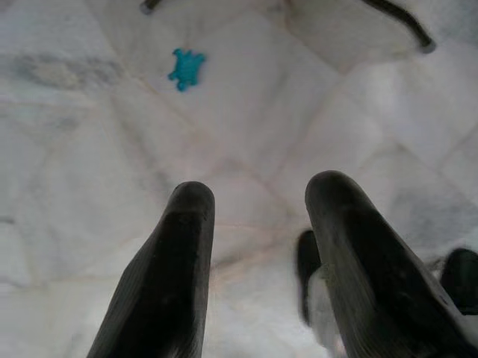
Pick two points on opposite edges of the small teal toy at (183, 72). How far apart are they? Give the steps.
Physical size ≈ 9.7 cm
Edge pixels: (178, 90), (190, 50)
Size in the image = √((190 - 178)² + (90 - 50)²) = 42 px
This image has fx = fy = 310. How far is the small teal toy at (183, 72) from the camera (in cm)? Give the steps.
Distance = focal length × physical size / size in the image = 310 × 9.7 / 42 = 71.6 cm
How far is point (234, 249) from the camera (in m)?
0.66
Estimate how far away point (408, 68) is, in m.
0.68
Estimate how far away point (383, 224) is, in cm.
7.4
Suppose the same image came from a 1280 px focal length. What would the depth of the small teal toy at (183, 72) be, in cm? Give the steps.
Distance = focal length × physical size / size in the image = 1280 × 9.7 / 42 = 295.6 cm
